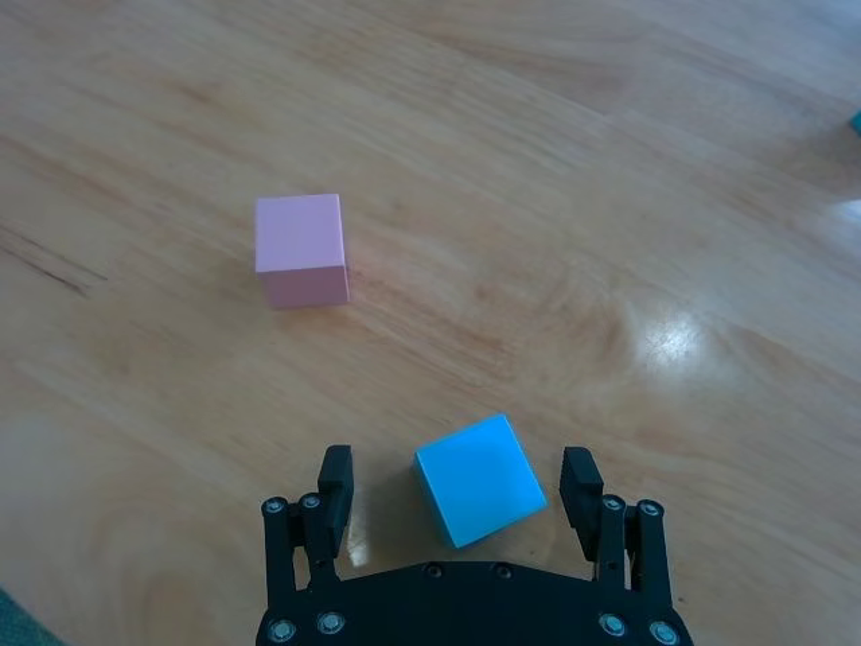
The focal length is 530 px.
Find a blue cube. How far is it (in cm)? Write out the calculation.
Pixel: (482, 487)
Endpoints: (456, 433), (501, 528)
Apparent size = √((501 - 456)² + (528 - 433)²) = 105 px
Actual size ≈ 2.9 cm
Distance = focal length × actual size / apparent size = 530 × 2.9 / 105 = 14.6 cm
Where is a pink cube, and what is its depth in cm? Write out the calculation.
Pixel: (300, 234)
Endpoints: (296, 197), (304, 306)
Apparent size = √((304 - 296)² + (306 - 197)²) = 109 px
Actual size ≈ 4.0 cm
Distance = focal length × actual size / apparent size = 530 × 4.0 / 109 = 19.4 cm
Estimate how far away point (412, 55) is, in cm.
26.0
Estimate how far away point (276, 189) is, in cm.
22.4
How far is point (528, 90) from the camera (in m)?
0.256
